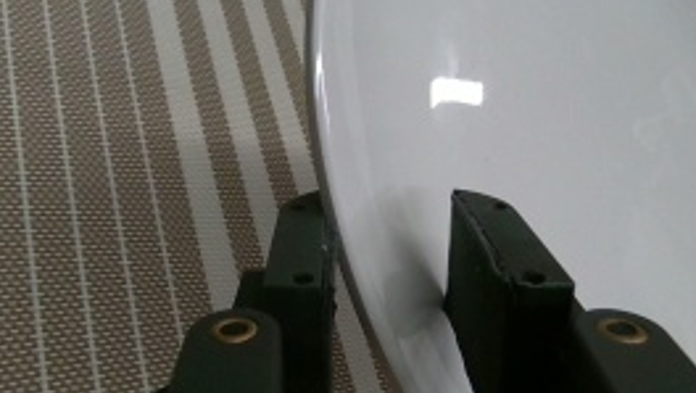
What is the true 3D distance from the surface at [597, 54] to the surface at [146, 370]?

6.5 inches

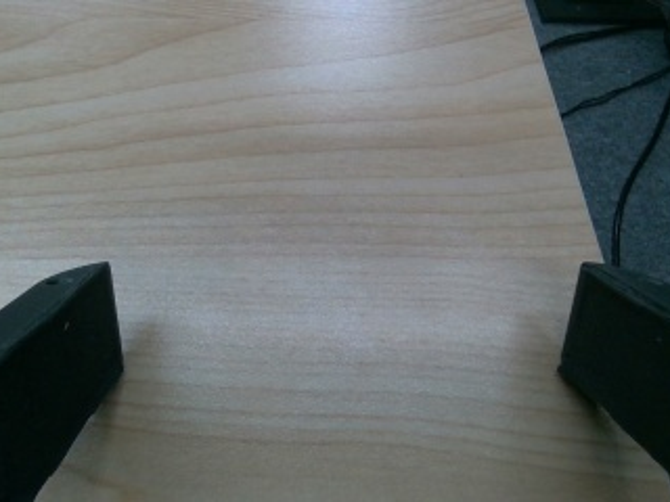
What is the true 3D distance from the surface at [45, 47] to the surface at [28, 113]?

1.1 inches

